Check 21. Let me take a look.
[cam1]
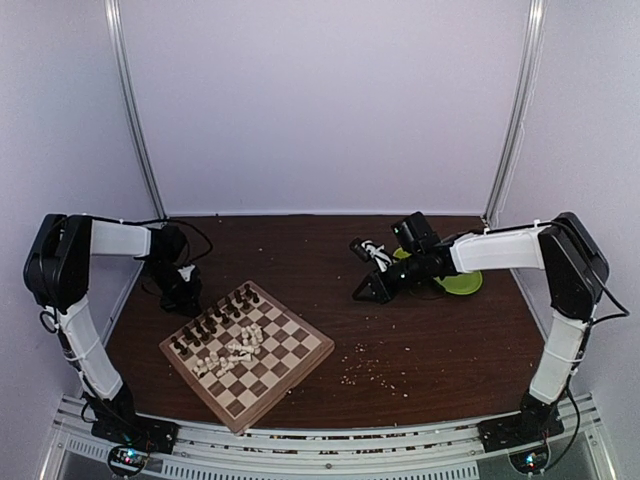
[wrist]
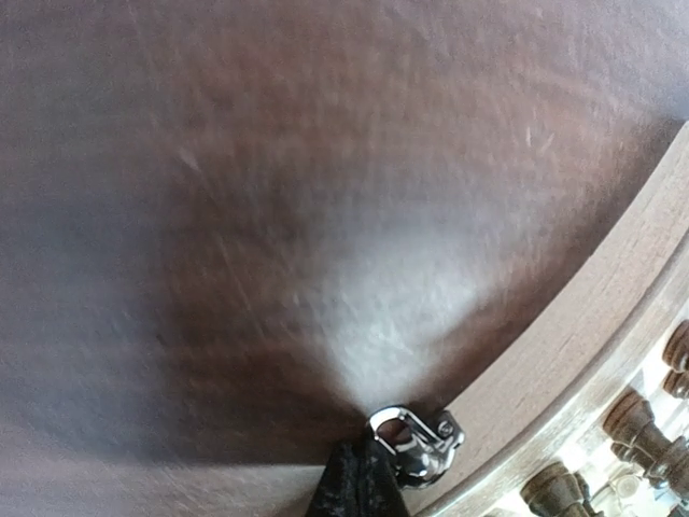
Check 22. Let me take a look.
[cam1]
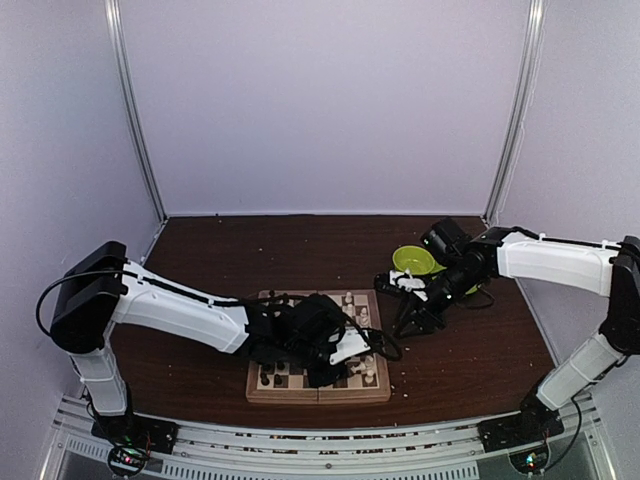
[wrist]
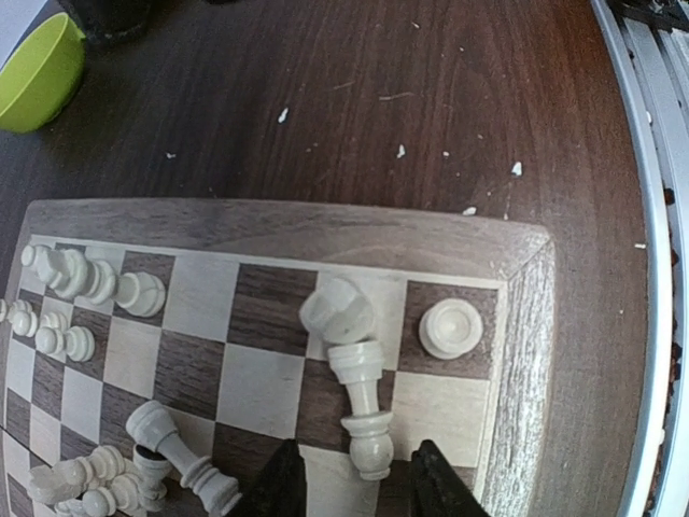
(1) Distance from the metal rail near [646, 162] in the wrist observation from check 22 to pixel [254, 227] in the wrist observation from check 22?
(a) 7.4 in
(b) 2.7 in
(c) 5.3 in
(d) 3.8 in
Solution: a
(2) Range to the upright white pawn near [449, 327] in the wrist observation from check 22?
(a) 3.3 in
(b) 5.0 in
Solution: a
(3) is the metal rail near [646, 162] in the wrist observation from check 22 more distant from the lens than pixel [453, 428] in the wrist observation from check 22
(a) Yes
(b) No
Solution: a
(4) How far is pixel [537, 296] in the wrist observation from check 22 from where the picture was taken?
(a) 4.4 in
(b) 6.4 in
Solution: a
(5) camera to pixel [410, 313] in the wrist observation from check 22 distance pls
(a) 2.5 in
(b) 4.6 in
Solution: b
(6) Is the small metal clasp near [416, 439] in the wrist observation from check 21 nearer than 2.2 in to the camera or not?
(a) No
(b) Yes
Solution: a
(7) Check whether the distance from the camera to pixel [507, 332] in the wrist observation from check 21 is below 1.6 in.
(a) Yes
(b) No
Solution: b
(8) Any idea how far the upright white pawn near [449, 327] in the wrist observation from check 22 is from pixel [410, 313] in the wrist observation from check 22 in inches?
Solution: 1.3 in
